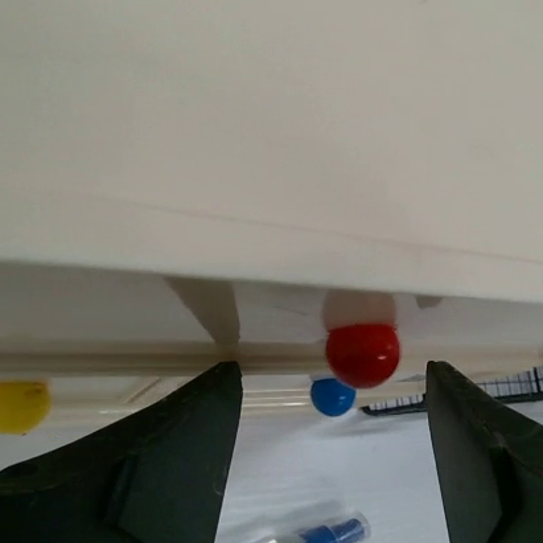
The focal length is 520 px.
**Question:** If a scanner moves across this frame left to right, which of the red knob at <362, 353> or the yellow knob at <16, 406> gets scanned earlier?
**Answer:** the yellow knob

**Question:** Should a planner that only sees the right half of the picture be able to grasp the red knob at <362, 353>?
**Answer:** yes

**Question:** Would pulling the yellow knob at <16, 406> to the left bring it closer to the centre of the photo?
**Answer:** no

